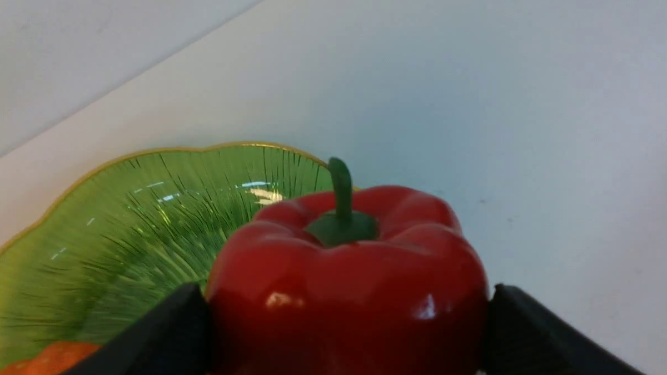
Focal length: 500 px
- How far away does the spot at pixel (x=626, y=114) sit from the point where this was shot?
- ~41.3 centimetres
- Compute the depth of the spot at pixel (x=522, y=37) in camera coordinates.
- ~44.1 centimetres
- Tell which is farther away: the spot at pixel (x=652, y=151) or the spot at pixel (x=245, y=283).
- the spot at pixel (x=652, y=151)
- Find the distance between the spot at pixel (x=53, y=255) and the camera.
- ~25.8 centimetres
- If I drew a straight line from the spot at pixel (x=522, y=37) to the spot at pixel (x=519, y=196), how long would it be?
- ~16.4 centimetres
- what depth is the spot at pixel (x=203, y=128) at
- ~34.5 centimetres
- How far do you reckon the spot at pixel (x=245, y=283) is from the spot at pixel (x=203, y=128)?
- ~26.2 centimetres
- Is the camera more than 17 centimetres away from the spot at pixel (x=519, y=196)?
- yes
